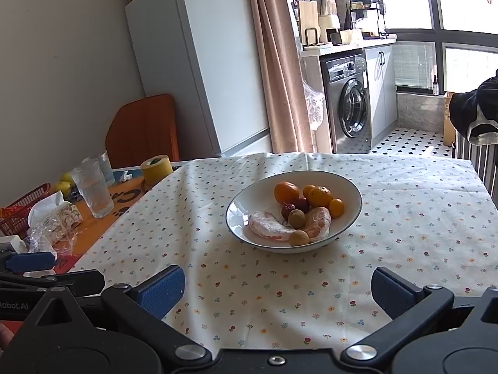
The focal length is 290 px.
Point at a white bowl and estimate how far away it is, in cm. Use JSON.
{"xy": [256, 198], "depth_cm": 50.2}
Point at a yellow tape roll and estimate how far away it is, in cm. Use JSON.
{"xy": [156, 168], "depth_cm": 69.0}
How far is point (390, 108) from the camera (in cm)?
255.6
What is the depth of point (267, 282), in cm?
36.2
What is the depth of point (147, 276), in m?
0.40
